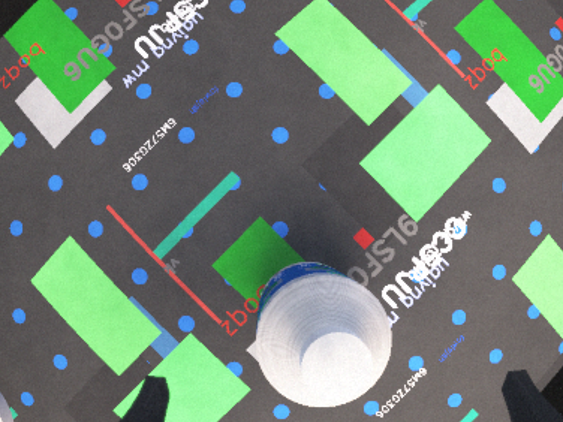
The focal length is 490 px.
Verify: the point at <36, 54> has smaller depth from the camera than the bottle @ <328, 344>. No.
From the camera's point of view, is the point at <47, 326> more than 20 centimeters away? Yes.
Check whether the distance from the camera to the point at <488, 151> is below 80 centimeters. Yes.
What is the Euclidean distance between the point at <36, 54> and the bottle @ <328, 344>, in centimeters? Around 30.7 centimeters.
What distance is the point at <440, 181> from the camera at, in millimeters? Around 343 millimeters.
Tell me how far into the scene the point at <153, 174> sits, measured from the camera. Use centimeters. Around 33.6 centimeters.
